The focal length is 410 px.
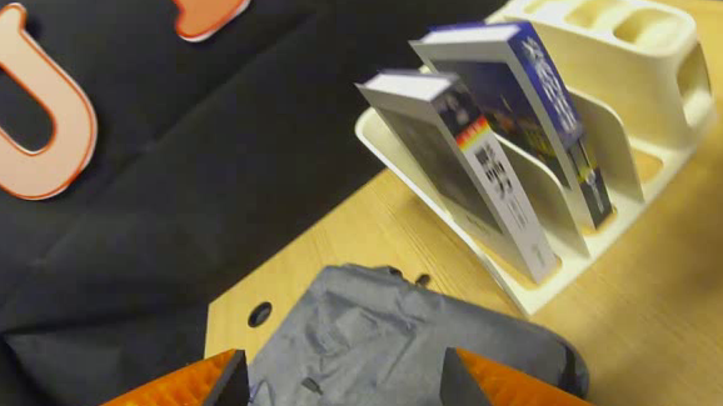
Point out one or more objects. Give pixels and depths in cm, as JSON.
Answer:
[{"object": "grey book", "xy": [468, 171], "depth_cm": 31.4}, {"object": "white bookshelf", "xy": [636, 59], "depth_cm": 31.5}, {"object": "blue book", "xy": [530, 103], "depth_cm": 30.6}]

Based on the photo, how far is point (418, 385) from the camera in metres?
0.340

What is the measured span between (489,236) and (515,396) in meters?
0.309

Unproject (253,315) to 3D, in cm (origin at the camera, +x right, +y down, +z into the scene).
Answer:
(-18.8, 22.7, 66.0)

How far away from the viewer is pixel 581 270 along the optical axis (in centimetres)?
35.4

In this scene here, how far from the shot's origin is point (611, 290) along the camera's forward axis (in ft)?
1.050

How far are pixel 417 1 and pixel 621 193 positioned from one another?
17.93 inches

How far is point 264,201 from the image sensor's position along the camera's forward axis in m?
0.680

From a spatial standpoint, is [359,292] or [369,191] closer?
[359,292]

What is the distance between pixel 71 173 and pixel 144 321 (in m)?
0.411

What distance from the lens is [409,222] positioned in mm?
607

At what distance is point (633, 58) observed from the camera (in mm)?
317

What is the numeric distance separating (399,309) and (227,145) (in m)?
0.386

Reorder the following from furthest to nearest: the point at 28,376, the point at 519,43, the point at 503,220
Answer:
1. the point at 28,376
2. the point at 503,220
3. the point at 519,43

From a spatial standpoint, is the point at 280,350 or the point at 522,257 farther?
the point at 280,350

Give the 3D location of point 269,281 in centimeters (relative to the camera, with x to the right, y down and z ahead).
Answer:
(-16.9, 16.7, 71.3)

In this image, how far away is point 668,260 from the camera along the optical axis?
29.4 cm

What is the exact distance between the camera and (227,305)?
0.743 metres
